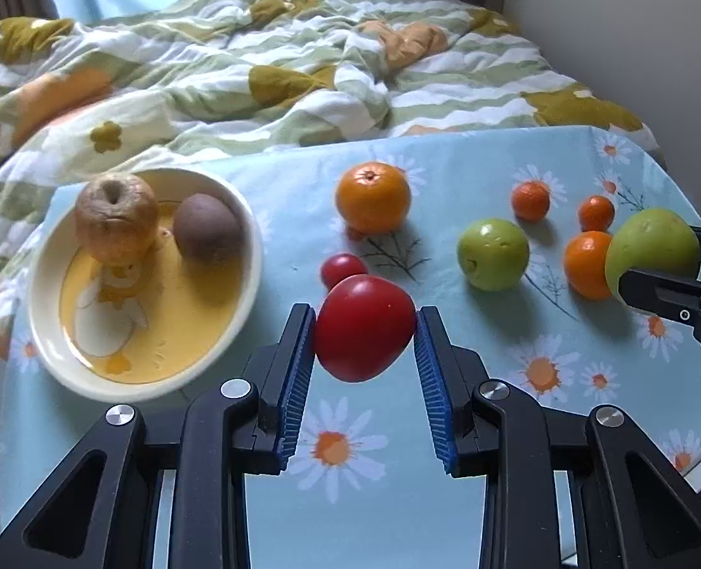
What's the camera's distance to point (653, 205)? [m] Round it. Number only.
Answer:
0.34
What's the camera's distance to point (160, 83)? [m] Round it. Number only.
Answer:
0.70
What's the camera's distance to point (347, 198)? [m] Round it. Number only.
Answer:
0.29
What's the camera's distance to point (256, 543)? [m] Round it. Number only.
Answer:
0.20
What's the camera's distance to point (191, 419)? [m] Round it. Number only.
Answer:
0.07
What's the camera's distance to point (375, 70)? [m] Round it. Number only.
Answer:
0.71
